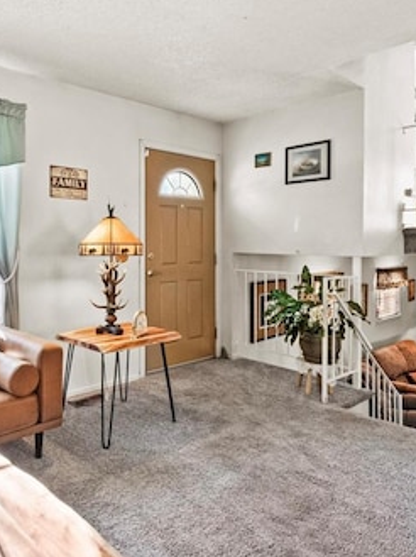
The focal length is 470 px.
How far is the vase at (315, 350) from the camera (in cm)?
376.4
